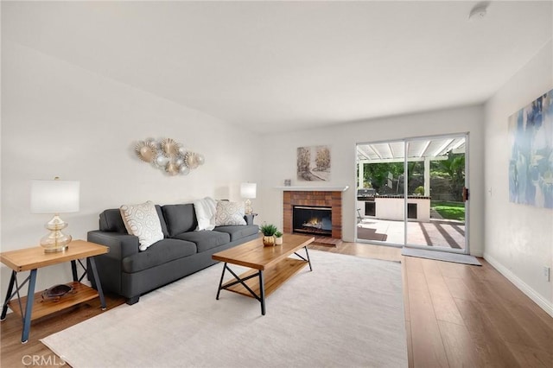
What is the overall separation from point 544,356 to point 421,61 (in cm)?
271

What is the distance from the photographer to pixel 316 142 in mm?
5418

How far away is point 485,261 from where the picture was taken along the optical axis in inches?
144

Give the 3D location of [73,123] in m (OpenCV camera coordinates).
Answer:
(-2.32, -0.69, 2.63)

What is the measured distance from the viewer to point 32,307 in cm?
184

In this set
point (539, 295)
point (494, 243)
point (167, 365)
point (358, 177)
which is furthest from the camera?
point (358, 177)

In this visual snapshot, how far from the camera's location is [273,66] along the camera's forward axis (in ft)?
8.66

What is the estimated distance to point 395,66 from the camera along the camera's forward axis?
8.59ft

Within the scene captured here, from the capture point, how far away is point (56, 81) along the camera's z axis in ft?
8.21

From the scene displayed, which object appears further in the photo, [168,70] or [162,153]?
[162,153]

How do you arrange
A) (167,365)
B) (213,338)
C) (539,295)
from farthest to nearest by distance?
1. (539,295)
2. (213,338)
3. (167,365)

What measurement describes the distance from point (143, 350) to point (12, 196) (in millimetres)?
1986

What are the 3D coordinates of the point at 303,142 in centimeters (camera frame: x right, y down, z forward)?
(66, -102, 559)

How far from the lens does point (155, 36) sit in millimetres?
2121

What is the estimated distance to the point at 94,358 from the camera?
1.55 meters

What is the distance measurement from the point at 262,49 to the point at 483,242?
181 inches

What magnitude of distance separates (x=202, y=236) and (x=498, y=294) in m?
3.55

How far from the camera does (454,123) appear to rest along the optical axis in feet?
13.5

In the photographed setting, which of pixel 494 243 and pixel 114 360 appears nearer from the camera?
pixel 114 360

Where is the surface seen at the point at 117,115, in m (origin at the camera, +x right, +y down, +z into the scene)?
(-2.11, -0.91, 3.04)

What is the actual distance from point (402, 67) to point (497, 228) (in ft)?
8.98

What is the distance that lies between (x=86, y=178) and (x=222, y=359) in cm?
255

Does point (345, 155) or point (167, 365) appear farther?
point (345, 155)
